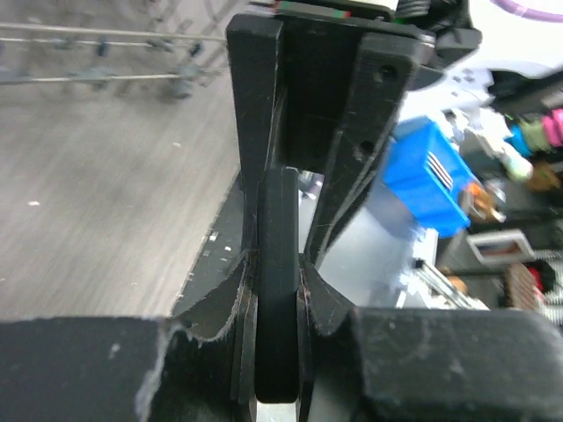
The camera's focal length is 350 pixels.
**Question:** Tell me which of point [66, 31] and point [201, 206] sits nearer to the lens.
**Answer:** The closer one is point [66, 31].

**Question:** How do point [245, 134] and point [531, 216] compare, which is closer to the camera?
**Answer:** Point [245, 134] is closest.

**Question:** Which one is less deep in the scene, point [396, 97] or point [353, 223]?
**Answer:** Point [396, 97], it seems.

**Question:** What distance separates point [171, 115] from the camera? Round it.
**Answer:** Close to 0.48 metres.

